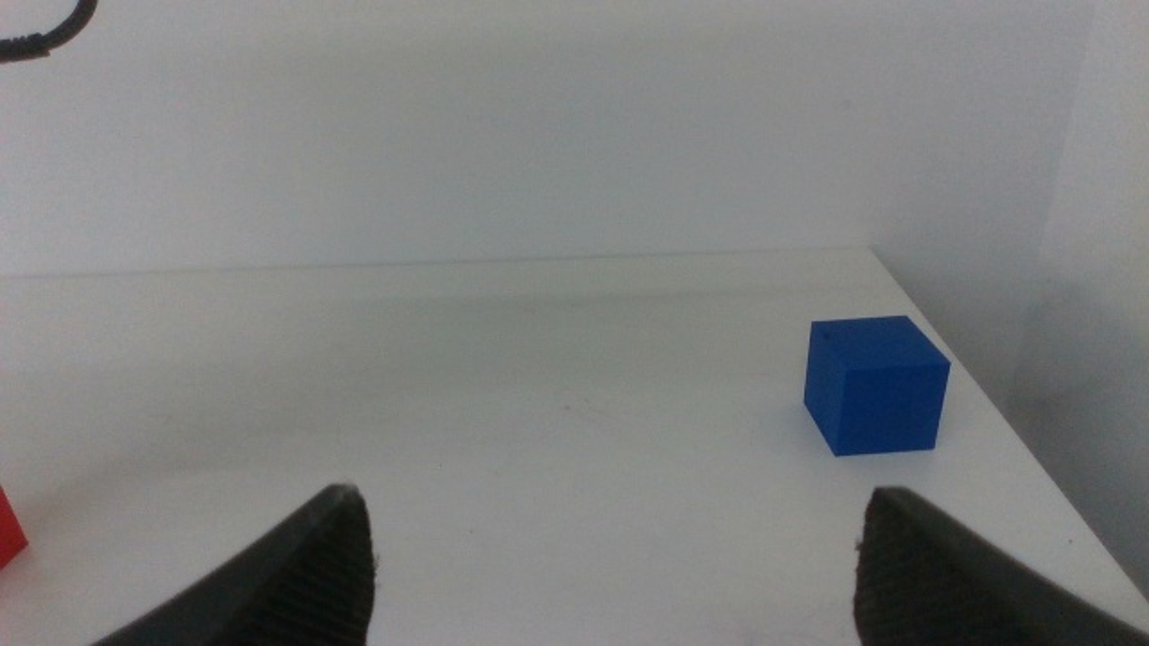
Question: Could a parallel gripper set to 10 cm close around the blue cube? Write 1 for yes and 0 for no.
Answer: 1

